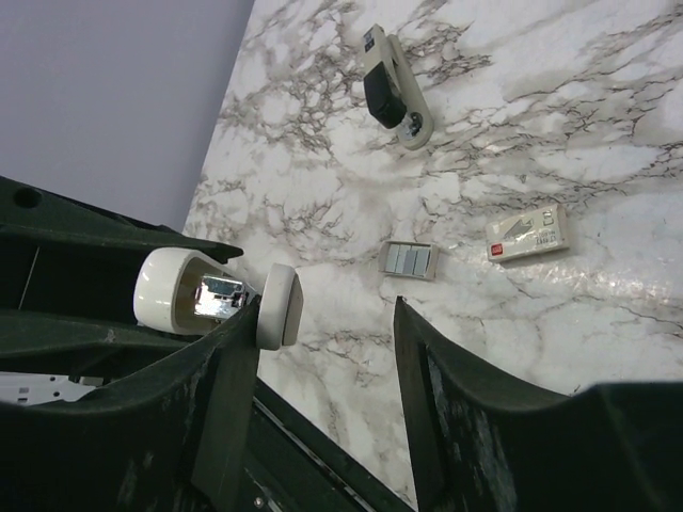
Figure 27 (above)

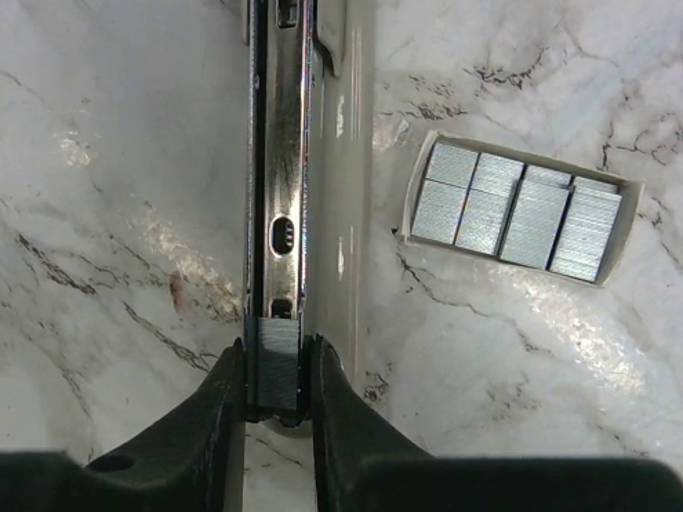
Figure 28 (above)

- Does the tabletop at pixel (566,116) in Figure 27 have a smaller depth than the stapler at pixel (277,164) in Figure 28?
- No
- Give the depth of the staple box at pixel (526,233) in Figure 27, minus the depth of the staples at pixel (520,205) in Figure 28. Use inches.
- 5.8 inches
